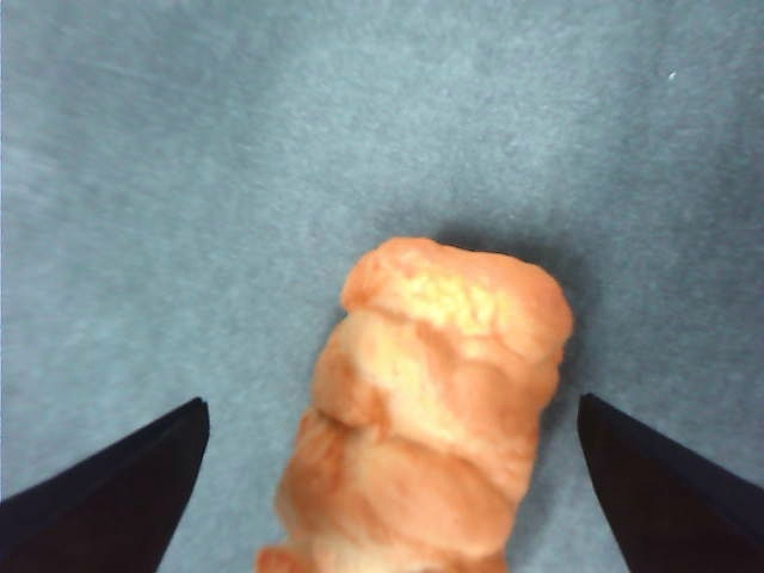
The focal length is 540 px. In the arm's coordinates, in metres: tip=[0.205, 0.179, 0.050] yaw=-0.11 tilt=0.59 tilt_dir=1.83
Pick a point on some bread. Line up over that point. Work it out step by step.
Bread: at (407, 478)
Going straight down, the gripper lands at: (395, 414)
Gap right in the image: about 0.004 m
Gap up in the image: about -0.013 m
Image right, in the arm's axes = (cos(yaw), sin(yaw)) = (cos(-0.11), sin(-0.11)) = (0.994, -0.110)
Image up, in the arm's axes = (-sin(yaw), cos(yaw)) = (0.110, 0.994)
Move = gap right * image right + gap up * image up = 0.004 * (0.994, -0.110) + (-0.013) * (0.110, 0.994) = (0.003, -0.013) m
Goal = tip + move = (0.205, 0.179) + (0.003, -0.013) = (0.208, 0.166) m
Distance to move = sqrt(0.003^2 + (-0.013)^2) = 0.013 m
Lined up already (within 0.02 m)? 0.013 < 0.02, so yes
